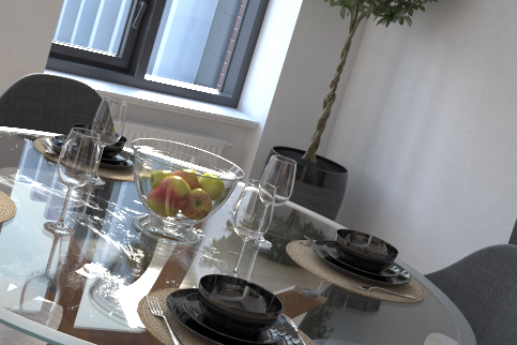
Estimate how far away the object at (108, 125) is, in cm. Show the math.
Edge pixels: (115, 97), (102, 146)
True span ≈ 13.2 cm
Apparent span = sqrt((115 - 102)^2 + (146 - 97)^2) = 51 px
Focal length ≈ 950 px
Depth = focal length * true span / apparent span = 950 * 13.2 / 51 = 245.9 cm
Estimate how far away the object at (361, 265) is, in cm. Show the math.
Edge pixels: (312, 248), (410, 278)
True span ≈ 25.8 cm
Apparent span = sqrt((410 - 312)^2 + (278 - 248)^2) = 102 px
Depth = focal length * true span / apparent span = 950 * 25.8 / 102 = 240.3 cm
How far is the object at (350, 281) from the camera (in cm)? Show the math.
Edge pixels: (285, 249), (423, 300)
True span ≈ 36.6 cm
Apparent span = sqrt((423 - 285)^2 + (300 - 249)^2) = 147 px
Depth = focal length * true span / apparent span = 950 * 36.6 / 147 = 236.5 cm
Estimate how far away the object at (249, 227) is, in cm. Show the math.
Edge pixels: (271, 200), (233, 276)
True span ≈ 18.0 cm
Apparent span = sqrt((271 - 233)^2 + (276 - 200)^2) = 85 px
Depth = focal length * true span / apparent span = 950 * 18.0 / 85 = 201.2 cm
